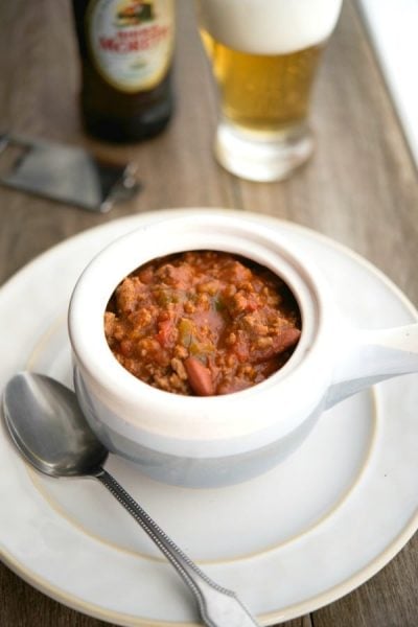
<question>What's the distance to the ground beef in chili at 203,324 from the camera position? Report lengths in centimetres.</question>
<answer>Close to 56.2 cm.</answer>
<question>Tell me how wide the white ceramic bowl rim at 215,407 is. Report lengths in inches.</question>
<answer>I'd say 4.8 in.</answer>
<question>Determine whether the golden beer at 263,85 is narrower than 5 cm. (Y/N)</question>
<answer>N</answer>
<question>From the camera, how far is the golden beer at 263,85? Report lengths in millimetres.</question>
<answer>That's 768 mm.</answer>
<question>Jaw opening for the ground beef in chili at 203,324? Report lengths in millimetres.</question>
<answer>Approximately 92 mm.</answer>
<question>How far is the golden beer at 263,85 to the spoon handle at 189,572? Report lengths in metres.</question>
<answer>0.363 m or so.</answer>
